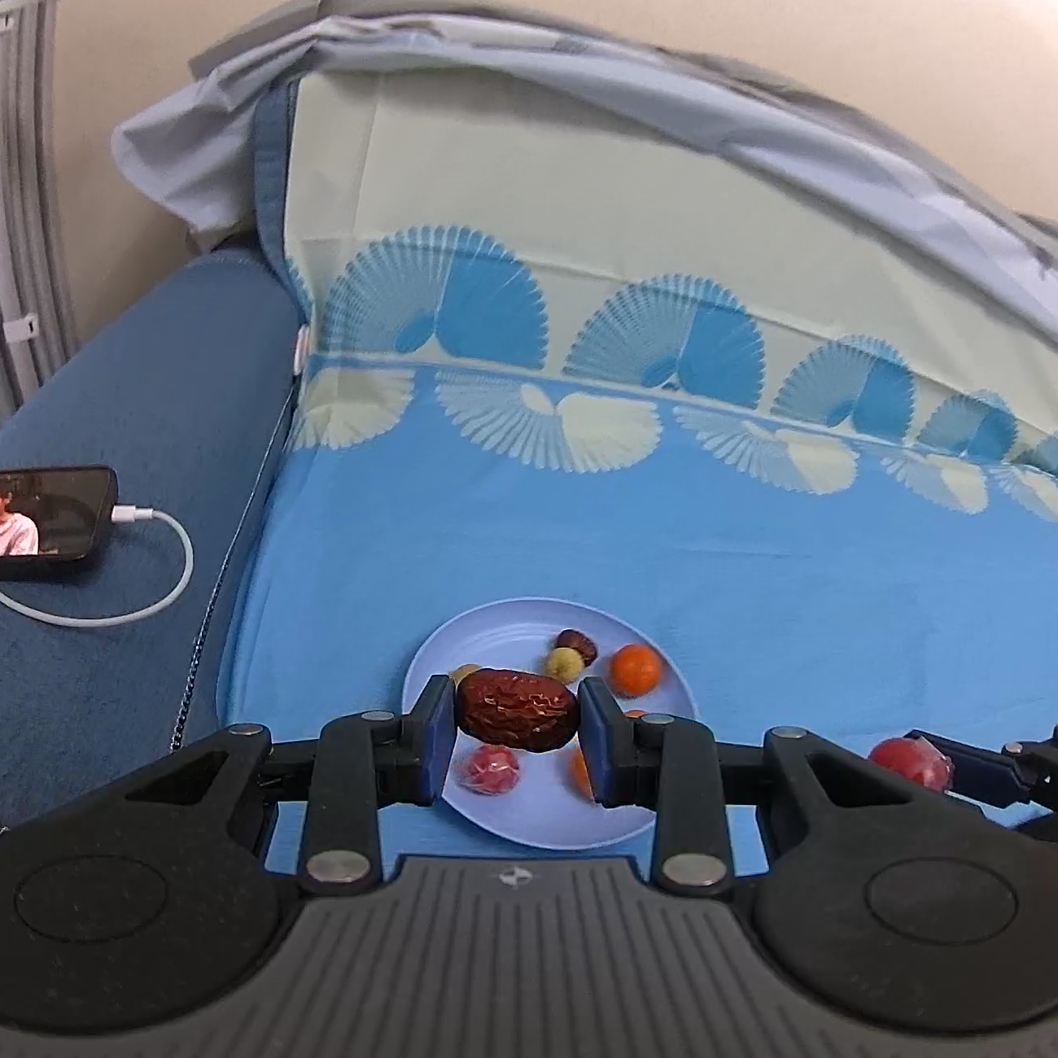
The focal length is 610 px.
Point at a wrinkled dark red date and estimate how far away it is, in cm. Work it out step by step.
Location: (522, 710)
Edge pixels: (510, 746), (524, 672)
Size in pixels = sqrt((524 - 510)^2 + (746 - 672)^2) = 75 px
Actual size ≈ 1.8 cm
Distance from the camera = focal length * actual size / size in pixels = 610 * 1.8 / 75 = 14.6 cm
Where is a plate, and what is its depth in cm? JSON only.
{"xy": [544, 813], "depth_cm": 35.3}
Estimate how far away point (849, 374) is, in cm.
77.6
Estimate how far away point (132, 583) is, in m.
0.268
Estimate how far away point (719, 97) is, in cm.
55.6
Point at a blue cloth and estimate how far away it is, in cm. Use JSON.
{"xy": [15, 714], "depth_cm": 18.8}
